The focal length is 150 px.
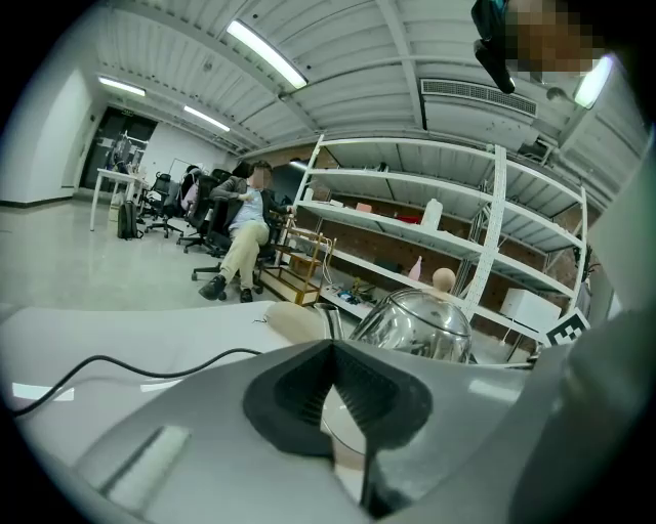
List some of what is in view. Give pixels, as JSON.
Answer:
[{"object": "beige lid knob", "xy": [443, 278]}, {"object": "black cord", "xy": [103, 358]}, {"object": "white counter", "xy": [92, 329]}, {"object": "steel electric kettle", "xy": [416, 325]}]

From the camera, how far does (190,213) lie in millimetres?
1456

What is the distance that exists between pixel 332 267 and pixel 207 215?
176.2cm

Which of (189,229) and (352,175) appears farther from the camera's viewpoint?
(189,229)

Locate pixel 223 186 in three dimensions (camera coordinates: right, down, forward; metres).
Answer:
(-0.850, -0.618, 1.026)

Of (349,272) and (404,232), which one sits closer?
(404,232)

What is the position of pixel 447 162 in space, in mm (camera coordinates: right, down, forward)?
(1145, -994, 1136)

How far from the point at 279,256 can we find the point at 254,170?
0.978m

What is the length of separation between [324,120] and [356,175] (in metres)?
2.023

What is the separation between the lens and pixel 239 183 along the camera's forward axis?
1.125m

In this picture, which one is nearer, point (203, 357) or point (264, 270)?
point (203, 357)

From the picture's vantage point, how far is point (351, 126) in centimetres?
225.2

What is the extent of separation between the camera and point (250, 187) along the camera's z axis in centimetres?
120.6

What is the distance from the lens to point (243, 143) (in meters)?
3.510

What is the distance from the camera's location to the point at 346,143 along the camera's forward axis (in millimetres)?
1484

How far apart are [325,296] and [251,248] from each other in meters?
0.809

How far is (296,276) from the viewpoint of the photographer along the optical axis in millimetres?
1662

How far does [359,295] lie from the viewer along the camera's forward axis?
1.606 metres
